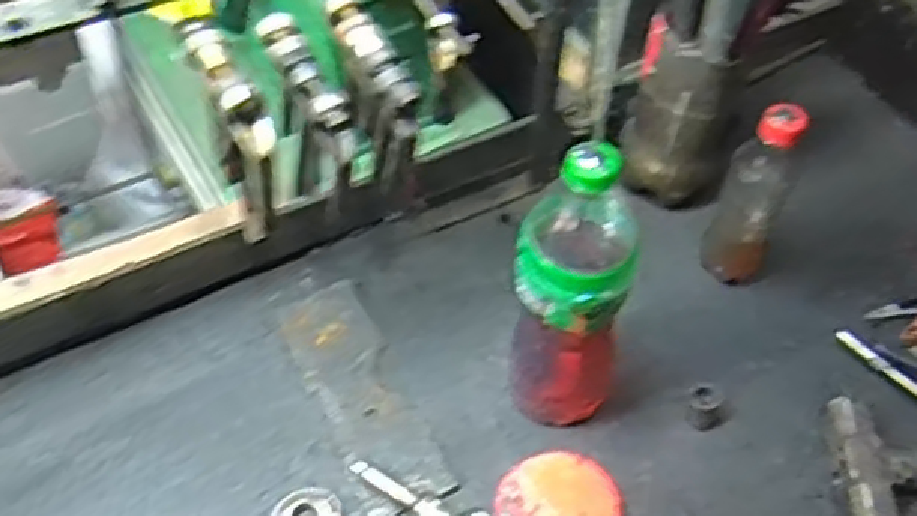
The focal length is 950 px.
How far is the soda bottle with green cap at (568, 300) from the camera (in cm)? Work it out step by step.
Edge pixels: (586, 141), (561, 427)
Physical span ≈ 20.1 cm
Span in pixels = √((586 - 561)² + (427 - 141)²) = 287 px
Depth = focal length × physical span / span in pixels = 950 × 20.1 / 287 = 66.5 cm
